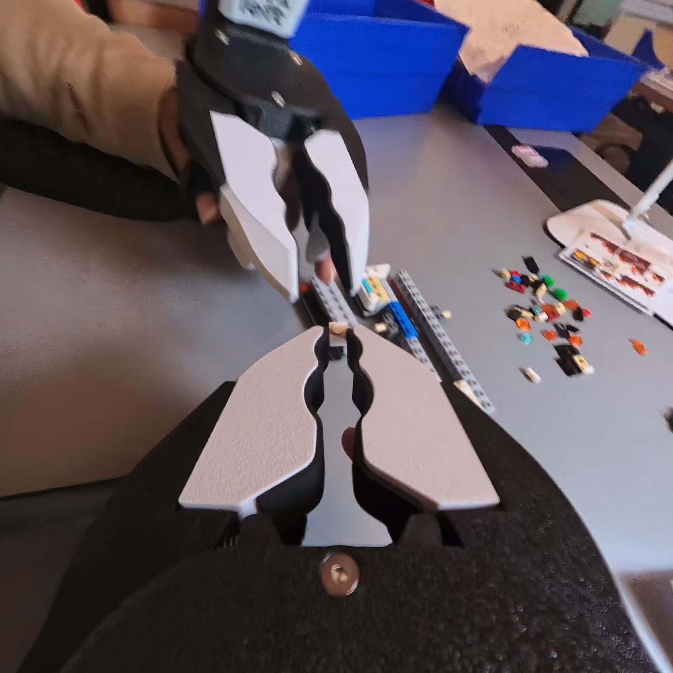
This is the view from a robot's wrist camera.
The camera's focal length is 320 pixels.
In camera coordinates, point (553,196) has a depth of 42.5 centimeters.
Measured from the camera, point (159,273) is 23.5 centimeters away.
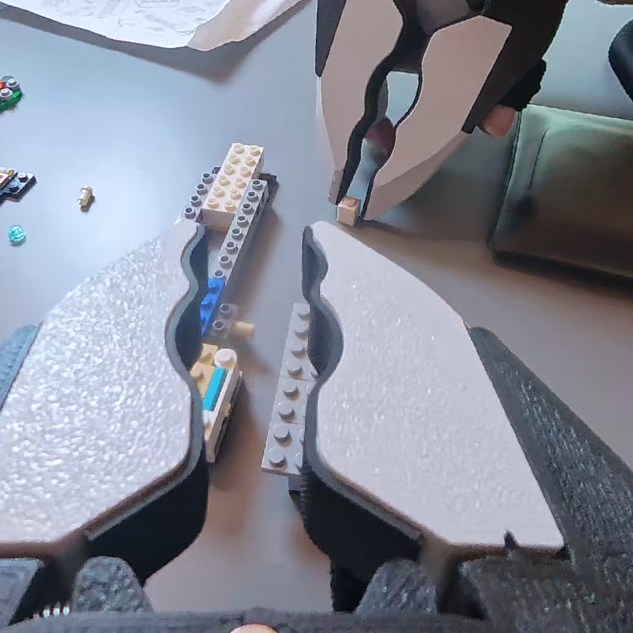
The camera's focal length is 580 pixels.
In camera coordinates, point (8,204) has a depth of 26.5 centimeters.
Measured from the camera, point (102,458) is 7.1 centimeters away.
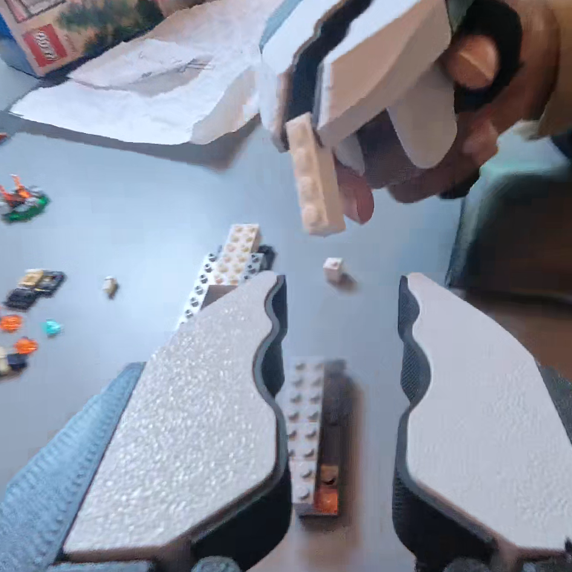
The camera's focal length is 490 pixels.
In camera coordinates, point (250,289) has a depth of 11.8 centimeters.
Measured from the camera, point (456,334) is 9.8 centimeters away.
